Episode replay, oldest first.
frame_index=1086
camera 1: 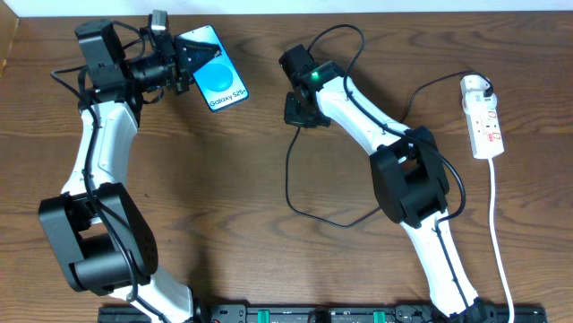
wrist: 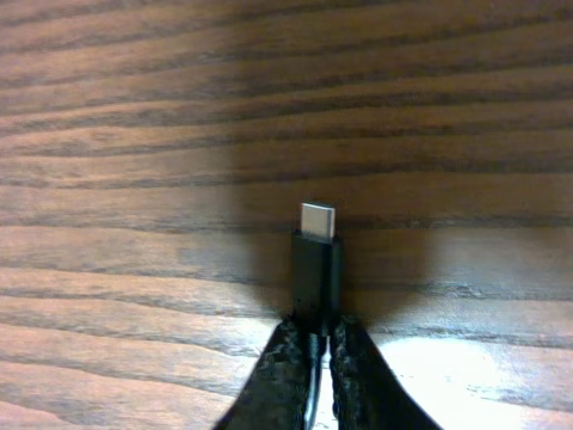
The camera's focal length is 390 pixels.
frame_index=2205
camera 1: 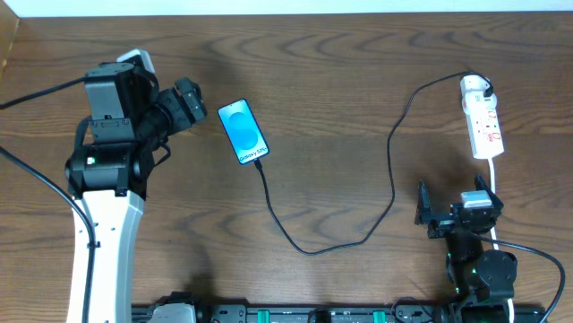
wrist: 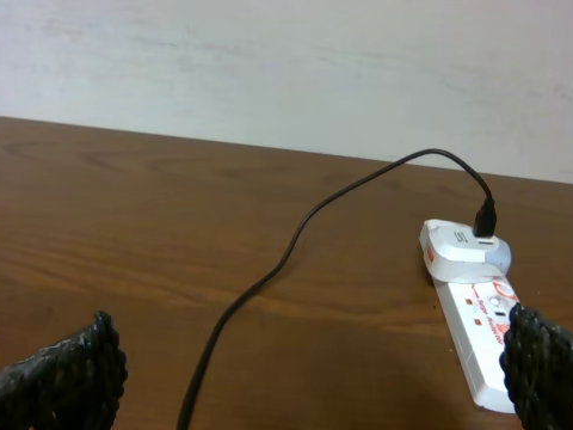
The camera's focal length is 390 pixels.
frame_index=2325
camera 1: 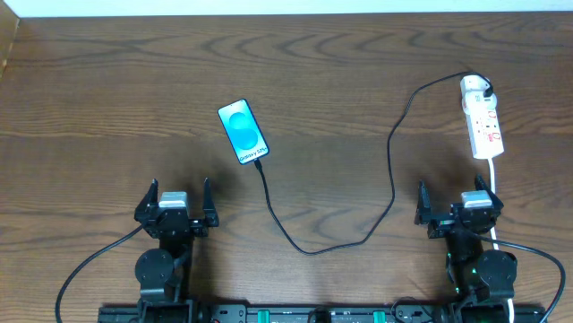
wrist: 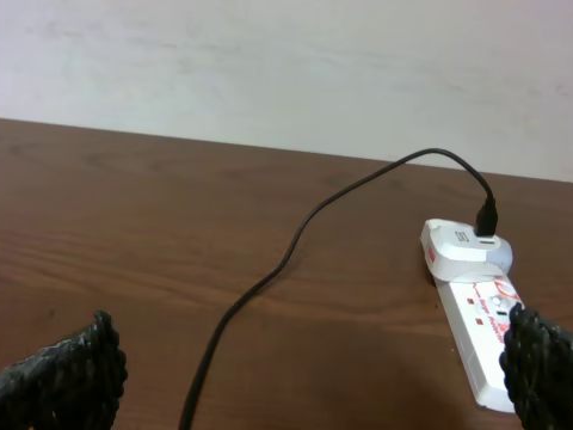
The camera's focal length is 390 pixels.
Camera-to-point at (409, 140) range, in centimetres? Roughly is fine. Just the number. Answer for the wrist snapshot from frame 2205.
58
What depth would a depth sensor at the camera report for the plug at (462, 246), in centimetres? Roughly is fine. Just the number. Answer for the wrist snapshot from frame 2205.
32
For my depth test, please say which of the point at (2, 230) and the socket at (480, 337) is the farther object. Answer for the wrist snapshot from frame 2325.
point at (2, 230)
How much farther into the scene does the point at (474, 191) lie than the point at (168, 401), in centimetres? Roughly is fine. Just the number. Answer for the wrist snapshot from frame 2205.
27
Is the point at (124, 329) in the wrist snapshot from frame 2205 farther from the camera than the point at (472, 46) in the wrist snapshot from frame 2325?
nope
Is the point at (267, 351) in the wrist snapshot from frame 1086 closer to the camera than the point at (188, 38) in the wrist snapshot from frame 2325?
yep
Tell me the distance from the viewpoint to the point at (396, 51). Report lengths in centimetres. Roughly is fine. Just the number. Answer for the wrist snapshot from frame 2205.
52
